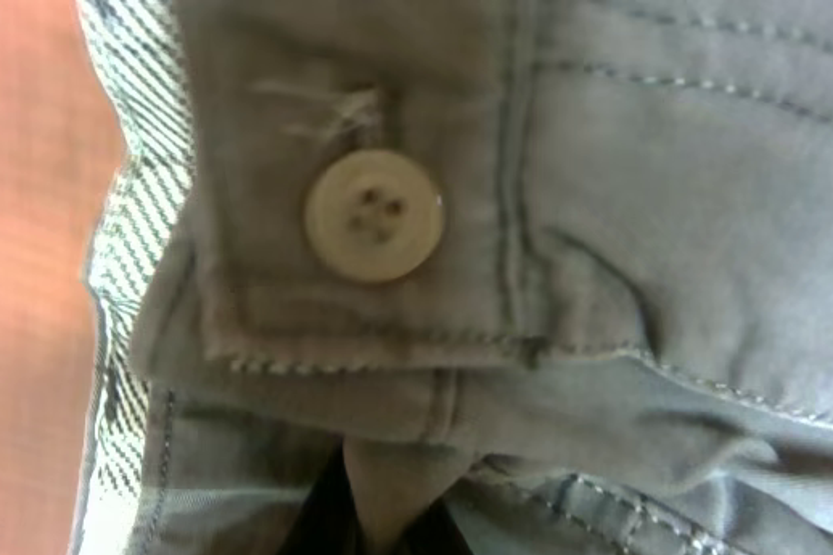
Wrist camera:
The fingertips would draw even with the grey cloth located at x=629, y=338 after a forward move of 1.0 centimeters.
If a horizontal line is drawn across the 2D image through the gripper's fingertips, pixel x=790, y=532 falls below it.
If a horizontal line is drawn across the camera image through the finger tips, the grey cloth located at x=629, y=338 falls above it.
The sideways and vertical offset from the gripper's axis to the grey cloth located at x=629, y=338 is 4.6 centimeters right and 2.3 centimeters up.
